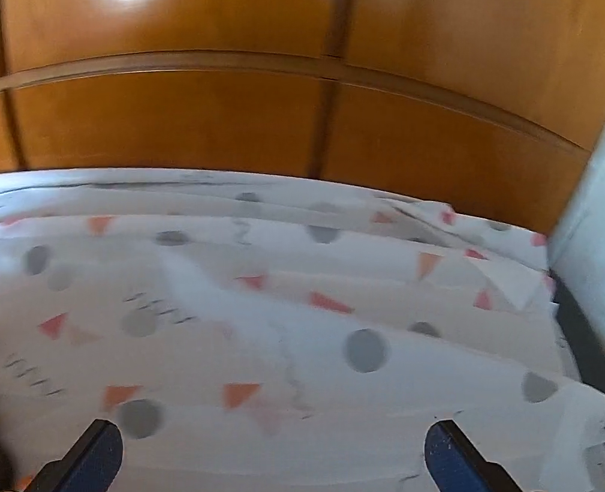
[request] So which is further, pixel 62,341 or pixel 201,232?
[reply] Pixel 201,232.
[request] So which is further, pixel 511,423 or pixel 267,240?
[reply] Pixel 267,240.
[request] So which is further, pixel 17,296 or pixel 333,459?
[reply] Pixel 17,296.
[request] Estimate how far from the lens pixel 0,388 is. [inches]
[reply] 7.5 inches.
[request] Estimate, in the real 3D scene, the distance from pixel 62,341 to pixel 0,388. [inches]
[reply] 2.5 inches.
